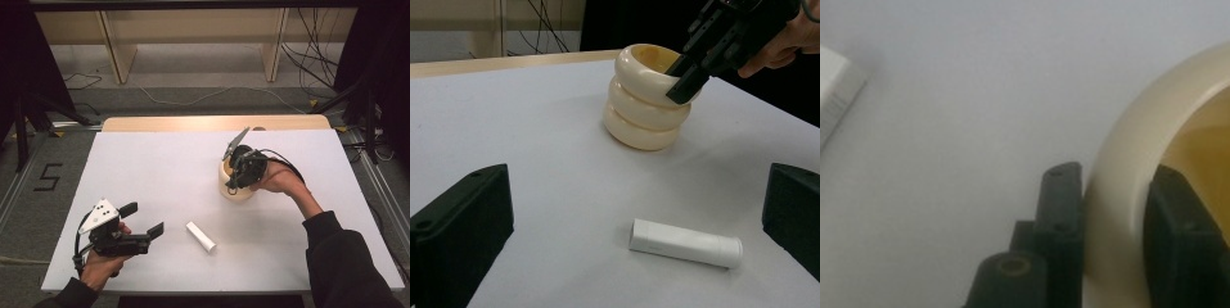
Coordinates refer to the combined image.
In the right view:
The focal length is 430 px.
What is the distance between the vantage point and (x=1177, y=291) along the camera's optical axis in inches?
2.62

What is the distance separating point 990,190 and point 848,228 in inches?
2.50

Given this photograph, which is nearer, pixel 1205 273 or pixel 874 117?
pixel 1205 273

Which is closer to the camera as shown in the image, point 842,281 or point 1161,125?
point 1161,125

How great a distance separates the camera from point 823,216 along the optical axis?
19.7 cm

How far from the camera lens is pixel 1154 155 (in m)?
0.078

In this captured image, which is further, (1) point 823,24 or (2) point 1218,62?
(1) point 823,24

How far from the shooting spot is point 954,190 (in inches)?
7.71

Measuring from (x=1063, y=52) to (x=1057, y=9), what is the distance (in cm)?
2.3

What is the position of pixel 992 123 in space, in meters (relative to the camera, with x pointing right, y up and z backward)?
(-0.014, 0.014, -0.201)

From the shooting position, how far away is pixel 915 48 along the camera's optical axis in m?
0.211

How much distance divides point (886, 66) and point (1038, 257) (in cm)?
16.7

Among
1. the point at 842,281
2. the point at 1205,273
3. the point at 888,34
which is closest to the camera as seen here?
the point at 1205,273

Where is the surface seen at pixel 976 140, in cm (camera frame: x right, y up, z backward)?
(-2.1, 0.6, -20.0)

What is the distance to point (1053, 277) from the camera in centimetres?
7.0

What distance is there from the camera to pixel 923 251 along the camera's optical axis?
19.1cm

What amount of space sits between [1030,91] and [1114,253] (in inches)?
5.24

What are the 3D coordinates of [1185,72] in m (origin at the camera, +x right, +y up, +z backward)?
(0.032, 0.017, -0.084)

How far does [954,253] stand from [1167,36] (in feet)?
0.469

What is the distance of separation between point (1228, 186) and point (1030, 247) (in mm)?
111

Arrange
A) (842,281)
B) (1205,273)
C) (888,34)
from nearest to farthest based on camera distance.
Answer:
1. (1205,273)
2. (842,281)
3. (888,34)

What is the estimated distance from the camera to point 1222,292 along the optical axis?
0.061 metres

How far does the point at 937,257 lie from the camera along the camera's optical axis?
0.190 meters
